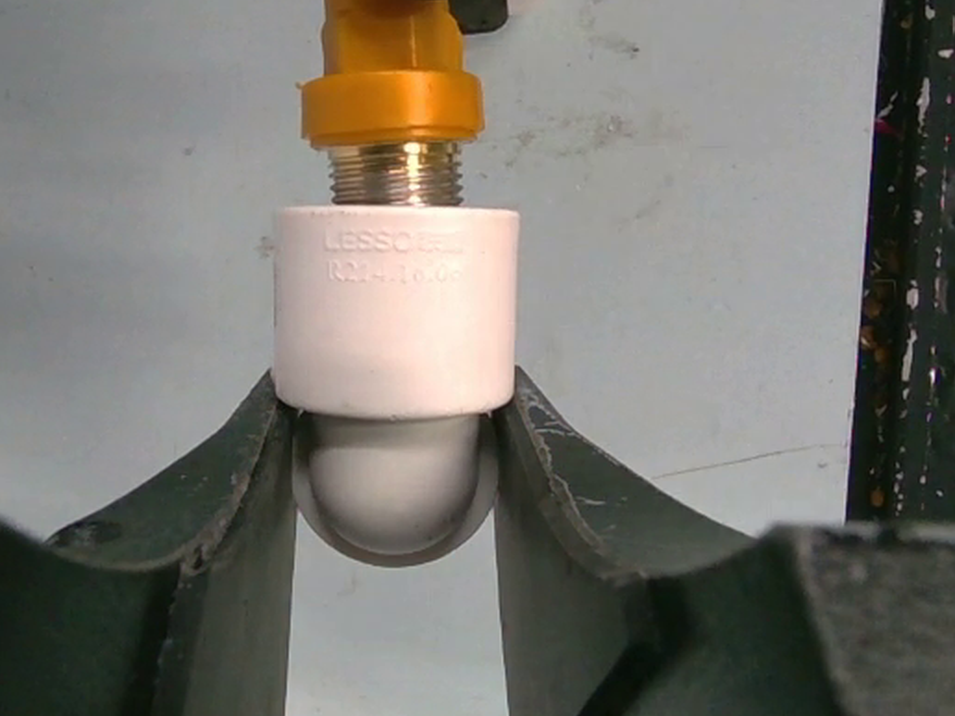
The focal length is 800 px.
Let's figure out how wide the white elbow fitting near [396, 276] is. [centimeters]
Probably around 3.5 centimeters.
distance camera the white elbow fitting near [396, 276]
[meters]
It's roughly 0.109 meters from the lens.
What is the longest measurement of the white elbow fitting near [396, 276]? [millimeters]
I make the white elbow fitting near [396, 276] about 54 millimeters.
